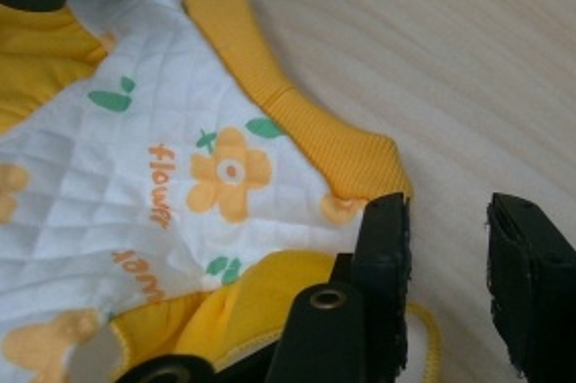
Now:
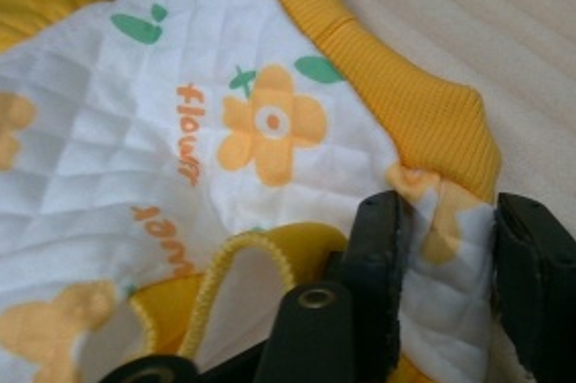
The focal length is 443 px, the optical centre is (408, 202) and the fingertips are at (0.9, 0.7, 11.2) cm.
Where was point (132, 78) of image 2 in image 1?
[109, 141]
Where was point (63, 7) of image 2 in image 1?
[50, 89]
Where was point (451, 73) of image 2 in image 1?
[370, 126]
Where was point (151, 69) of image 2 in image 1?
[124, 133]
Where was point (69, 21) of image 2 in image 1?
[56, 101]
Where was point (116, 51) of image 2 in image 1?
[95, 121]
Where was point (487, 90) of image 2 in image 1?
[399, 137]
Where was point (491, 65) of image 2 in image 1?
[402, 118]
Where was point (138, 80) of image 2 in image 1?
[114, 143]
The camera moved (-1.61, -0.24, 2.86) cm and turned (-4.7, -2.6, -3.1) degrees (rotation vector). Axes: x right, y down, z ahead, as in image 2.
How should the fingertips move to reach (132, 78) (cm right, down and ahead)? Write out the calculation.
Same point in image 1: (109, 141)
Lens distortion: small, but the parallax is too slight for a reliable depth
Estimated depth ≈ 11.8 cm
Right of the camera = (x - centre x) · depth / focal length = (132 - 408) · 11.8 / 443 = -7.4 cm
Down from the camera = (y - centre y) · depth / focal length = (78 - 202) · 11.8 / 443 = -3.3 cm
Offset = (right, down, depth) - fingertips = (-7.4, -3.3, 11.8) - (0.9, 0.7, 11.2) = (-8.3, -4.0, 0.6) cm
Between the fingers? no
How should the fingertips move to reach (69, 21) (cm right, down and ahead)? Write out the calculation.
Same point in image 1: (56, 101)
Lens distortion: small
With the camera's turn undone = (56, 101) rotated by (4.7, 2.6, 3.1) degrees = (87, 48)
Parallax in y = 48 - 21 = 27 px
Pixels from centre = 48 - 202 = -154 px
Depth = (focal length · move down - pixels from centre · move ahead) / parallax = (443 · (-0.24) - (-154) · 2.86) / 27 = (-106.32 - (-440.44)) / 27 = 334.12 / 27 = 12.4 cm
Right of the camera = (x - centre x) · depth / focal length = (69 - 408) · 12.4 / 443 = -9.5 cm
Down from the camera = (y - centre y) · depth / focal length = (21 - 202) · 12.4 / 443 = -5.1 cm
Offset = (right, down, depth) - fingertips = (-9.5, -5.1, 12.4) - (0.9, 0.7, 11.2) = (-10.4, -5.8, 1.2) cm
Between the fingers? no
